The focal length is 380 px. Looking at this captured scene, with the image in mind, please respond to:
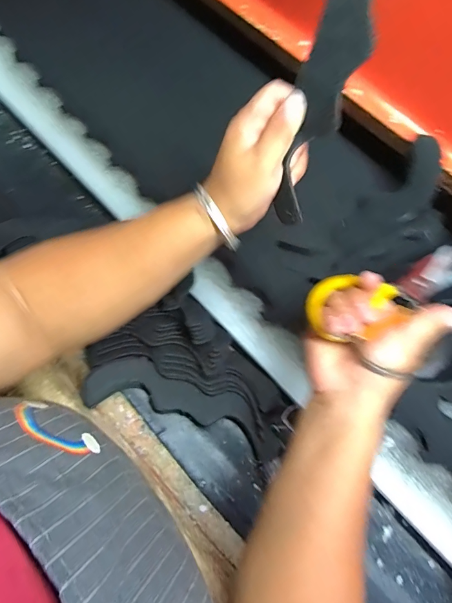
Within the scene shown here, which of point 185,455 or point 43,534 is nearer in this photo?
point 43,534

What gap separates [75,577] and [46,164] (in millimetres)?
536

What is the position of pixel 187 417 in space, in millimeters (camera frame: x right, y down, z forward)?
(-45, 133, 456)

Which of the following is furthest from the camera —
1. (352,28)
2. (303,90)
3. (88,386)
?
(88,386)

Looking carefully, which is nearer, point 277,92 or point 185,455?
point 277,92

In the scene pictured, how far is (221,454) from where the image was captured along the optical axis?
446 millimetres

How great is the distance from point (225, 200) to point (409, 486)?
0.361 metres

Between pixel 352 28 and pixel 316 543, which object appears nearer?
pixel 352 28

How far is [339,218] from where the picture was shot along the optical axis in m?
0.464

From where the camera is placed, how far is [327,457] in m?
0.302

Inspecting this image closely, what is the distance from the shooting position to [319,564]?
27.9 centimetres

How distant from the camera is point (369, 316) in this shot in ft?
1.056

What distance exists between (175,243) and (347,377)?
0.181m

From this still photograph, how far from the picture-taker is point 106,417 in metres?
0.453

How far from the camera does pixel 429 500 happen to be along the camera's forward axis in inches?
16.37

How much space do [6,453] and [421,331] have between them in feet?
0.991

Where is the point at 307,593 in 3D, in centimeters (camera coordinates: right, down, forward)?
(5.5, 19.6, 27.2)

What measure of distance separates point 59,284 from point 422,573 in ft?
1.579

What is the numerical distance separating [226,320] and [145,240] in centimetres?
16.8

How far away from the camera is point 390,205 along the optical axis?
1.454ft

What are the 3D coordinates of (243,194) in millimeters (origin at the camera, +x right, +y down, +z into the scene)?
(14, -88, 301)

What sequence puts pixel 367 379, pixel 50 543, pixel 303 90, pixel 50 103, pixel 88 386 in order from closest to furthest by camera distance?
pixel 50 543, pixel 303 90, pixel 367 379, pixel 88 386, pixel 50 103

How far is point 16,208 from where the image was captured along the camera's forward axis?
20.25 inches
